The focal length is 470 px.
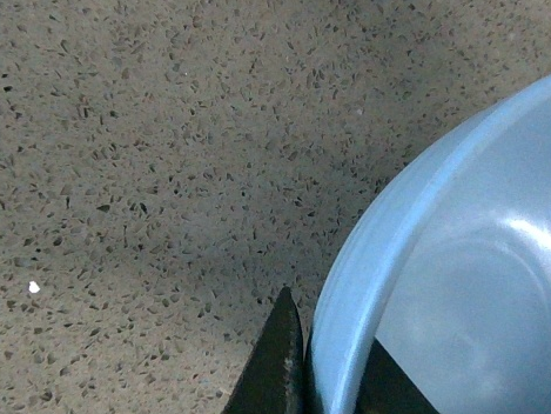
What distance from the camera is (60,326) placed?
0.410 feet

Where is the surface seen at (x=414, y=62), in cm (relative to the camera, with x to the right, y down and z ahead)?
(5.1, -5.4, 17.5)

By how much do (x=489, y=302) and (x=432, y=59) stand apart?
0.303 feet

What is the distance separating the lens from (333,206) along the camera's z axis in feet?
0.515

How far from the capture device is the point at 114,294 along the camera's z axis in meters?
0.131

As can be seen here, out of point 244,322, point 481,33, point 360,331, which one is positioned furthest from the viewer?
point 481,33

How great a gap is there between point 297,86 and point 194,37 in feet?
0.122

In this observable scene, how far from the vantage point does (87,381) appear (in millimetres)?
126

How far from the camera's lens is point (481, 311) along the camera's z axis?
14.1 cm

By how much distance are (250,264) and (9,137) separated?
0.077 m

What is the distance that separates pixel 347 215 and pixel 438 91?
0.063 metres

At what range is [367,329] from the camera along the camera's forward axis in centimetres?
6.8

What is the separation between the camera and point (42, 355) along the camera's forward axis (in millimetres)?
123

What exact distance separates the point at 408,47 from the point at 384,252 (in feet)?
0.420

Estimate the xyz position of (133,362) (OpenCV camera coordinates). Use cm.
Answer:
(-4.0, 4.4, 13.1)

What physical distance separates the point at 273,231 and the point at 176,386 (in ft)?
0.178

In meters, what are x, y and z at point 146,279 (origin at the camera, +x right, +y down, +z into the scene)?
(-0.037, 0.021, 0.134)

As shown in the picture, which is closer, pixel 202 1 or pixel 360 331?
pixel 360 331

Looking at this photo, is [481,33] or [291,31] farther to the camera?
[481,33]

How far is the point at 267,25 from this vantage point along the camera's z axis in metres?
0.155

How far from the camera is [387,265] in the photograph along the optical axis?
7.0 cm

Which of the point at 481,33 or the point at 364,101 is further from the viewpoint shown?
the point at 481,33

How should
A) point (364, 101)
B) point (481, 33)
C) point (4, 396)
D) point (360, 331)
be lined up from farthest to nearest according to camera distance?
point (481, 33), point (364, 101), point (4, 396), point (360, 331)
